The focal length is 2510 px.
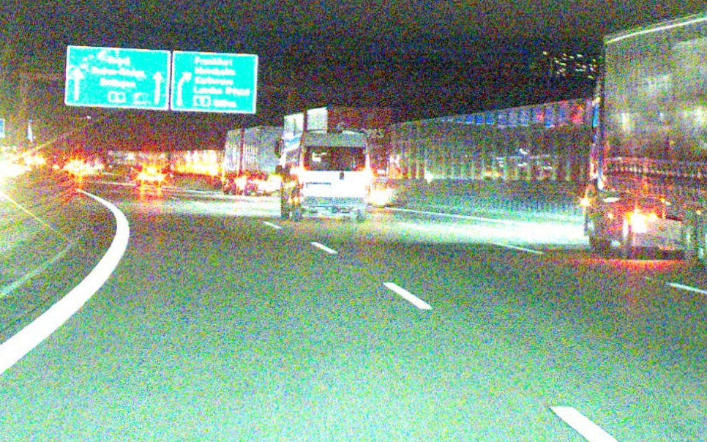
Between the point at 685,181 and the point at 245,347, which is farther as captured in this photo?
the point at 685,181

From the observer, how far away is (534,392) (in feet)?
55.8

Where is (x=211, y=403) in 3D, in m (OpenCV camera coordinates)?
(-0.92, 1.17, 16.22)

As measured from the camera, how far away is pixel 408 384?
58.1 feet

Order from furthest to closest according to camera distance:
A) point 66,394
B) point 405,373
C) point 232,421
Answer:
point 405,373, point 66,394, point 232,421

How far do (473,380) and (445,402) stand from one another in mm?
1775

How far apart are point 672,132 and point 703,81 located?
96.7 inches

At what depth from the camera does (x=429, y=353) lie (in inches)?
819

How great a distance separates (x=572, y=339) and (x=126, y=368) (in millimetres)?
5000

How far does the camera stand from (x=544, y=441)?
14075 mm

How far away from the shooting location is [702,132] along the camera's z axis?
3796 centimetres

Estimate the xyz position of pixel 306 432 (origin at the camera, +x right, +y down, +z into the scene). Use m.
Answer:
(-0.28, 1.22, 14.56)

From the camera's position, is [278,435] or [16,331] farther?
[16,331]

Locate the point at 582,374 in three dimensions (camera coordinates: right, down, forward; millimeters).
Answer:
(1697, 1125, 18569)

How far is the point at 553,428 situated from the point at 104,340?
798cm

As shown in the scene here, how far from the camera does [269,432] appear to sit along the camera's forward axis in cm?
1452

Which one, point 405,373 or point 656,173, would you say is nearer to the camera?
point 405,373

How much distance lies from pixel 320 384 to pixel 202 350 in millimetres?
3283

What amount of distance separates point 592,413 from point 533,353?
16.2 ft

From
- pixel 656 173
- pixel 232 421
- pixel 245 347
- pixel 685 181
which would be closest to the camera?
pixel 232 421

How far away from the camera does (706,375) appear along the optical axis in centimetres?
1853

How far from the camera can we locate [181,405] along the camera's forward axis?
1609cm

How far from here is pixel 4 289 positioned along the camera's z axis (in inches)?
1133
